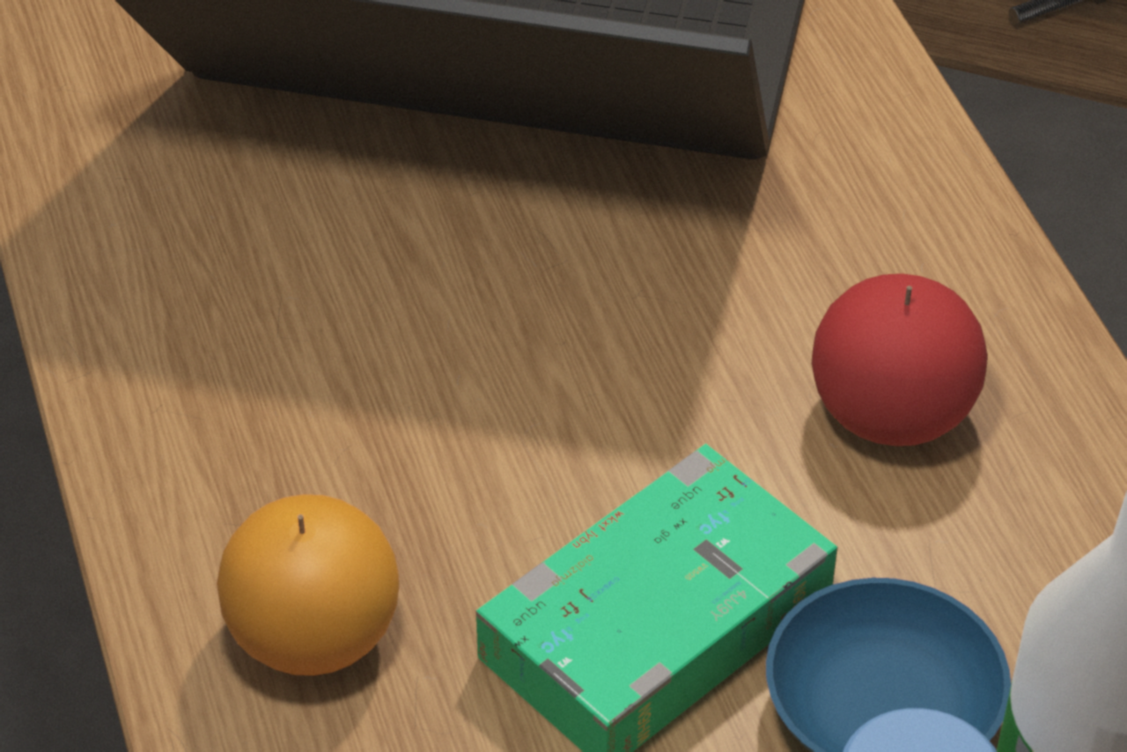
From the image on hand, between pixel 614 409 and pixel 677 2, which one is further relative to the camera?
pixel 677 2

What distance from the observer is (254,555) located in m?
1.092

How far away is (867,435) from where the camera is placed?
119.6 cm

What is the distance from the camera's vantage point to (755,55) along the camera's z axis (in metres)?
1.394

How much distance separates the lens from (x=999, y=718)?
1.087 m

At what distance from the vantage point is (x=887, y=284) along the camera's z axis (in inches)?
46.91

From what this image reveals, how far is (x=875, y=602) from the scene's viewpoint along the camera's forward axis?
1139 millimetres

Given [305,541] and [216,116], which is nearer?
[305,541]

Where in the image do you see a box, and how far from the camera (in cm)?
(653, 603), 111.4 cm

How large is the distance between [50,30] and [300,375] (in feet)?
0.986

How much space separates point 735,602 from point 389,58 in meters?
0.345

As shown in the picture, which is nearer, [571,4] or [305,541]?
[305,541]

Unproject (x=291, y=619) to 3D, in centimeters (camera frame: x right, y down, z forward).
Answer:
(-11.4, 10.2, 108.4)

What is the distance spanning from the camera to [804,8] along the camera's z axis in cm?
143.9

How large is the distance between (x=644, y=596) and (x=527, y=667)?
0.060m

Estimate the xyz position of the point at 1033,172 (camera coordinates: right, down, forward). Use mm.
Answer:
(466, -202, 2570)

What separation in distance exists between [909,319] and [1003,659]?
0.165 m

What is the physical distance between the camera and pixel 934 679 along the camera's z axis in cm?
112.6
